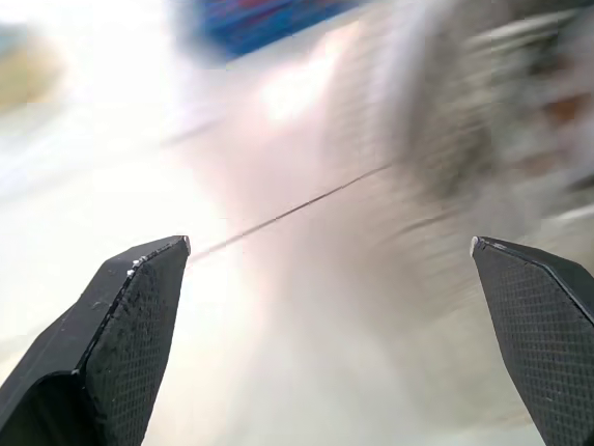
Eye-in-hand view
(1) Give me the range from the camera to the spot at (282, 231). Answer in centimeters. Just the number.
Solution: 33.1
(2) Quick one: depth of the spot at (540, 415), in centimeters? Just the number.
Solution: 7.5
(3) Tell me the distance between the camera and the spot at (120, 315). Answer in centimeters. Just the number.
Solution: 6.5
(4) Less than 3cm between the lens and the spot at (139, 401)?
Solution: no
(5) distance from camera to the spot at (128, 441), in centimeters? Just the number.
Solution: 6.8
